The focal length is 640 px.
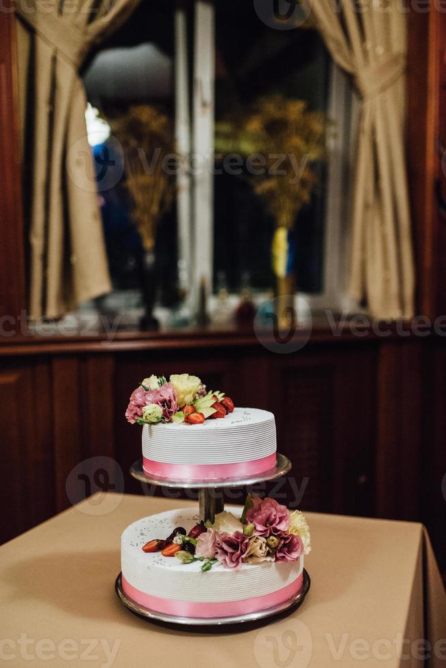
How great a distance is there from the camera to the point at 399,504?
100 inches

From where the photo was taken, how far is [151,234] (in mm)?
2455

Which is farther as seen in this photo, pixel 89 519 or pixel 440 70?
pixel 440 70

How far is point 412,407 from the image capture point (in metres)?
2.53

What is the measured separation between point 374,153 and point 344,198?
1.05 feet

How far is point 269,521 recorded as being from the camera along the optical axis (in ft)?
3.37

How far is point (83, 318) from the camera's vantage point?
258cm

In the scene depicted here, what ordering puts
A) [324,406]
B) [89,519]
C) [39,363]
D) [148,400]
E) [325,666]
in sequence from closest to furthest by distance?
[325,666] → [148,400] → [89,519] → [39,363] → [324,406]

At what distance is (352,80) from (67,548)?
2.10 metres

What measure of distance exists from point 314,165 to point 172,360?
1132mm

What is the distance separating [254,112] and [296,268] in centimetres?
69

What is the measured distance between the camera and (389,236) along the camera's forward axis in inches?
99.6

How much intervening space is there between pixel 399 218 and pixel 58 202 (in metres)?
1.32

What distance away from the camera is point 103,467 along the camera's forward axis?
2182mm

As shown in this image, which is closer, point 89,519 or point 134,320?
point 89,519

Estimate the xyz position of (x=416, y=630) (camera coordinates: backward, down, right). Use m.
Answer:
(-1.14, 0.53, 0.34)

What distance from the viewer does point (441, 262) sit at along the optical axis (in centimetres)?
250

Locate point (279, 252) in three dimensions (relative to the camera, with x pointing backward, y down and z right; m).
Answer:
(-2.60, -0.33, 0.23)

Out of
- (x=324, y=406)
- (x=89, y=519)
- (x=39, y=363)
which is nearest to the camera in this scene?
(x=89, y=519)

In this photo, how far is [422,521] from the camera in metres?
2.58

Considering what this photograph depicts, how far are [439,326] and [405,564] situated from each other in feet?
4.72

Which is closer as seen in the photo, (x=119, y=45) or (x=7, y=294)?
(x=7, y=294)

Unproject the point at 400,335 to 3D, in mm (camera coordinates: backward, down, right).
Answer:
(-2477, 7, 687)
